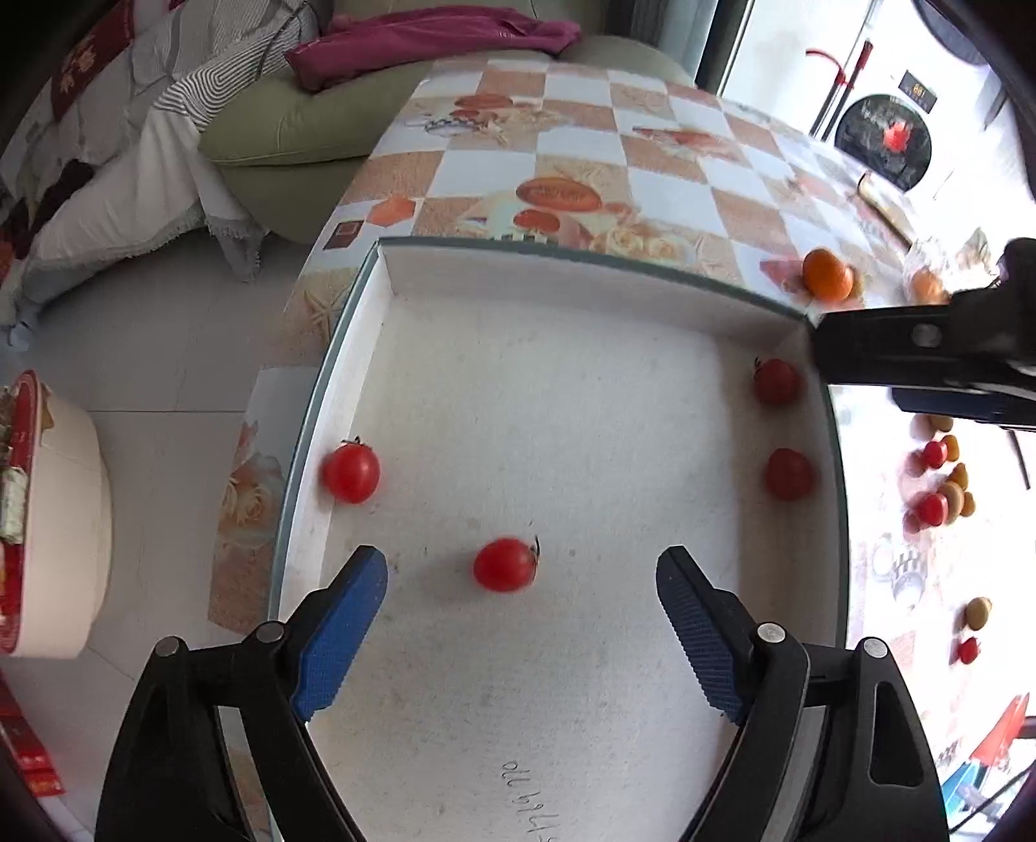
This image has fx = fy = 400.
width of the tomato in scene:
0.9 inches
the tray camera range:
6.6 inches
